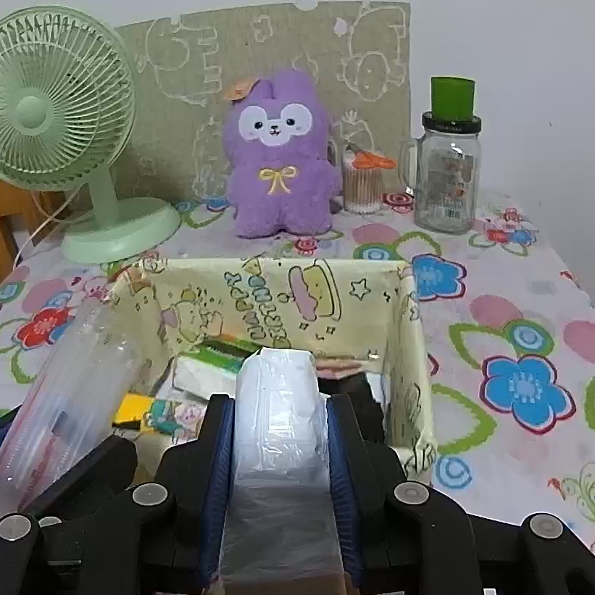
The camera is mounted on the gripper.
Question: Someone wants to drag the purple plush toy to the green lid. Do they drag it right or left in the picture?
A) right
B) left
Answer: A)

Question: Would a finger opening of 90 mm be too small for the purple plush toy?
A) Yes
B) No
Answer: A)

